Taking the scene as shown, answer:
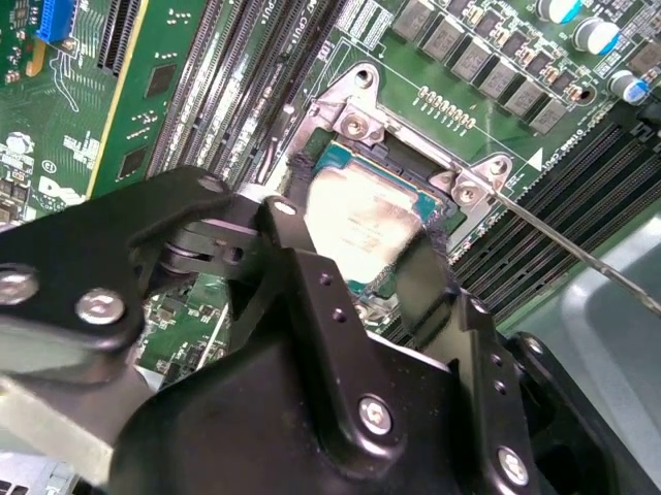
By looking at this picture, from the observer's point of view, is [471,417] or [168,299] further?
[168,299]

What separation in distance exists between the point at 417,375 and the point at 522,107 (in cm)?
8.8

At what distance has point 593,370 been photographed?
0.148 metres

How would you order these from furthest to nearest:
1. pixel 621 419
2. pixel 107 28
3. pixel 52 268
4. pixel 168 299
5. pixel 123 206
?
pixel 168 299, pixel 621 419, pixel 107 28, pixel 123 206, pixel 52 268

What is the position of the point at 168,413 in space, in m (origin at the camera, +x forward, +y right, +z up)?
(0.056, -0.022, -0.023)

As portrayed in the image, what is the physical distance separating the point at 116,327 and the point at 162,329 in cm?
15.7

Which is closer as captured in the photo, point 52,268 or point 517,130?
point 52,268

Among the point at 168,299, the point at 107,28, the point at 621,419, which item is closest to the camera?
the point at 107,28

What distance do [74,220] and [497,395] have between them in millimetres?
86

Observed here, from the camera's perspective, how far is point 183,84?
4.96 inches

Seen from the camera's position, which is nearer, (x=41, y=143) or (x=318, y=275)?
(x=318, y=275)

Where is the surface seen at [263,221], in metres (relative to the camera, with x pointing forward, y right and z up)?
(0.109, -0.017, 0.006)

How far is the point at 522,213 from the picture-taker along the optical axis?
128 millimetres

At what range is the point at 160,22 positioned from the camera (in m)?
0.097

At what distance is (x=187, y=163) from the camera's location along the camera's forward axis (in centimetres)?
14.4

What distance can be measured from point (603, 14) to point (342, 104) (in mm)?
77

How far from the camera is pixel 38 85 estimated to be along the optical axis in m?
0.133

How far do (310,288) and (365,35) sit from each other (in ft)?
0.265

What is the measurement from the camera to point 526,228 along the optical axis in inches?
6.11

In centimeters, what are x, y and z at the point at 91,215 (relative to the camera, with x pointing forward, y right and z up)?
(7.5, -4.4, 0.6)

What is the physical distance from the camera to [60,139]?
0.473 ft

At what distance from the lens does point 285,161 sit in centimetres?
14.3

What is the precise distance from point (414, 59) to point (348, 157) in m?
0.036
